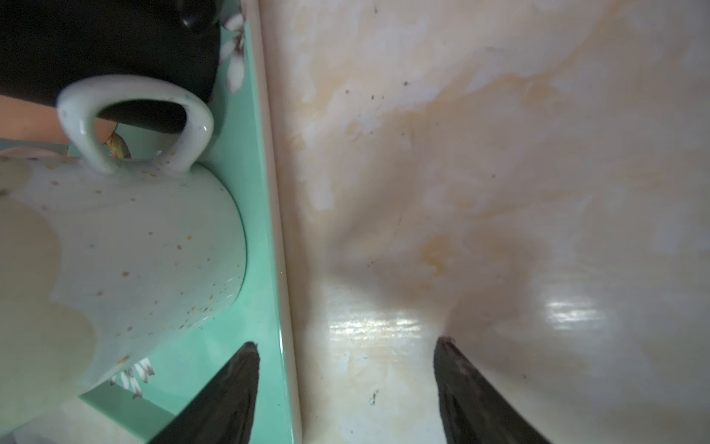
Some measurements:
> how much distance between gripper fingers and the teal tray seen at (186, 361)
6.2in
